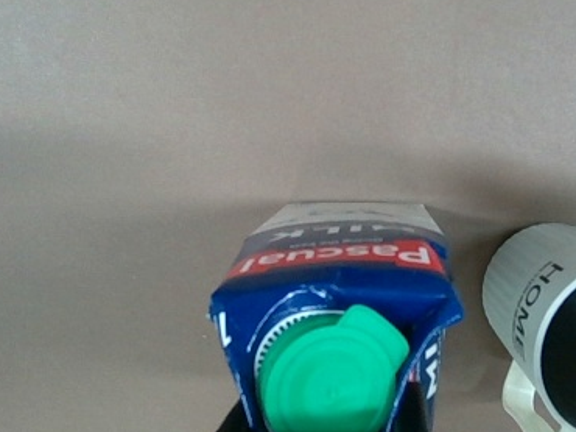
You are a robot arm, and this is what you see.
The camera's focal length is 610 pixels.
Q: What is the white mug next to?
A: A blue milk carton
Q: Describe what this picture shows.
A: A blue Pascual milk carton with a green cap is seen from above on a plain greyish surface, with a white mug marked HOME partly in view on the right.
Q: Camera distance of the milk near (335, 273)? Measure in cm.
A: 15.1
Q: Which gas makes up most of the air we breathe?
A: Nitrogen
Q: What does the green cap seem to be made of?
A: Plastic
